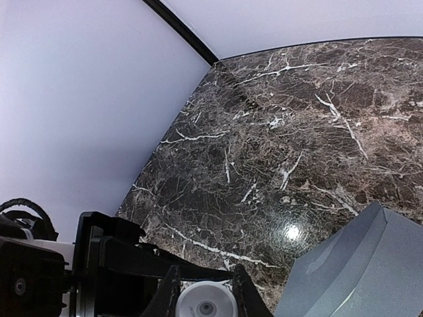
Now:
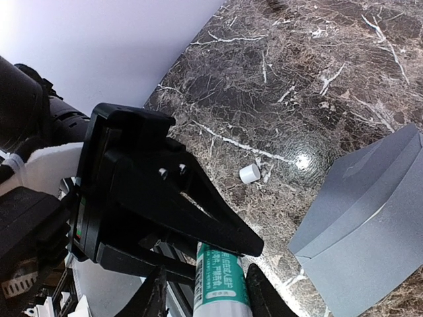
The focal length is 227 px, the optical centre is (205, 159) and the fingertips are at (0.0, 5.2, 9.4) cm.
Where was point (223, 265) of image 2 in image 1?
out of view
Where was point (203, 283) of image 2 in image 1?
out of view
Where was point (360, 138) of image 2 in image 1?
[323, 228]
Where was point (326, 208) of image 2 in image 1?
[294, 303]
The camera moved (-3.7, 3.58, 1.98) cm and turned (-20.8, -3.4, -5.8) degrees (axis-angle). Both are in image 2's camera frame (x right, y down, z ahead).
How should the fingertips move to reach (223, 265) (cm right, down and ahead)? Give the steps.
Same point in image 1: out of view, so can't triangulate
Estimated depth ≈ 9.1 cm
Right of the camera ≈ 0.8 cm
Down from the camera ≈ 4.6 cm
From the fingertips = (right, down, depth) − fingertips = (0.8, 4.6, 9.1) − (0.0, 5.2, 9.4) = (0.8, -0.6, -0.3) cm
Between the fingers? yes
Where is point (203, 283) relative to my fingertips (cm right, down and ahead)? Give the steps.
Same point in image 1: out of view, so can't triangulate
Estimated depth ≈ 8.4 cm
Right of the camera ≈ -0.1 cm
Down from the camera ≈ 5.1 cm
From the fingertips = (right, down, depth) − fingertips = (-0.1, 5.1, 8.4) − (0.0, 5.2, 9.4) = (-0.1, -0.1, -1.0) cm
Between the fingers? yes
